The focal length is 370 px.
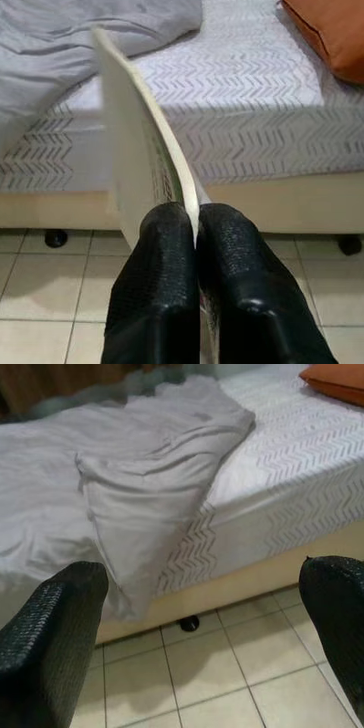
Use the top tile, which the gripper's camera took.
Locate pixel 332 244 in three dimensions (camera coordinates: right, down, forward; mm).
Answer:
(415, 174, 1027)

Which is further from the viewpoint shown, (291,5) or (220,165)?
(291,5)

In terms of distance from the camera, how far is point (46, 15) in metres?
0.996

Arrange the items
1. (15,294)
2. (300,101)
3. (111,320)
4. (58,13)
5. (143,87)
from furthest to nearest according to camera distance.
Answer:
(58,13) → (15,294) → (300,101) → (143,87) → (111,320)

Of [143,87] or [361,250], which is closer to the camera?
[143,87]

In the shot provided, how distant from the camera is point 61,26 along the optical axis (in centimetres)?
92.7

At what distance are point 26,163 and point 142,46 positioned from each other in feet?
1.176

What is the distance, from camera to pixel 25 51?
0.751m

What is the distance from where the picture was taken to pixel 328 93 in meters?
0.717

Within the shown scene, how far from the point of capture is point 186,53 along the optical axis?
33.22 inches

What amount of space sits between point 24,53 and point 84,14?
1.060 ft

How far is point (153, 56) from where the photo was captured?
0.829 metres

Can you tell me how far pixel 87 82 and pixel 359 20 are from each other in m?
0.522

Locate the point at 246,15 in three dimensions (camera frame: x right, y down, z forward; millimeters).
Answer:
(181, -465, 1044)

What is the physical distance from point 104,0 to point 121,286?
1.192 meters

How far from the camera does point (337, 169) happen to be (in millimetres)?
796

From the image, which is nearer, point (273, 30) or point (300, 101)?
point (300, 101)

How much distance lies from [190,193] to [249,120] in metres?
0.646

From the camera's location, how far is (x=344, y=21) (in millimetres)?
702

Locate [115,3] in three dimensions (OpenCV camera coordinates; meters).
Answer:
(-0.194, -0.520, 1.071)

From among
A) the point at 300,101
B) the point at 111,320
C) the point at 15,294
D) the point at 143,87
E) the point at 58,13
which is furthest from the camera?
the point at 58,13

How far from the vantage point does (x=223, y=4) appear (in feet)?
3.711

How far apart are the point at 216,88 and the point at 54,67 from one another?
0.316 m
